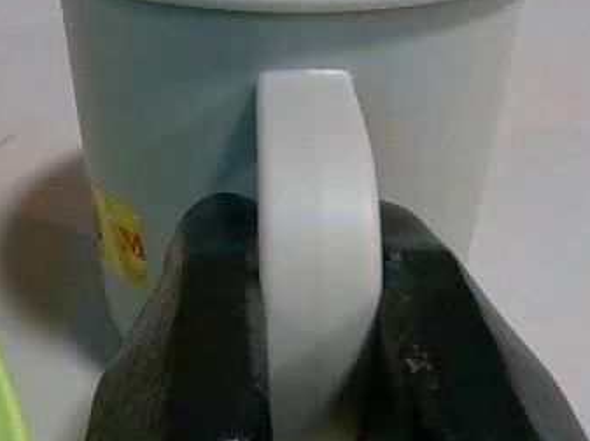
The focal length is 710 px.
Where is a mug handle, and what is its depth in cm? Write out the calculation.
Position in the image: (317, 181)
Endpoints: (259, 267), (380, 264)
Size in the image = √((380 − 259)² + (267 − 264)²) = 121 px
Actual size ≈ 1.2 cm
Distance = focal length × actual size ÷ size in the image = 710 × 1.2 ÷ 121 = 7.0 cm
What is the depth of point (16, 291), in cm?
16.0
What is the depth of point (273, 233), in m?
0.069
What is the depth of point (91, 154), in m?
0.138
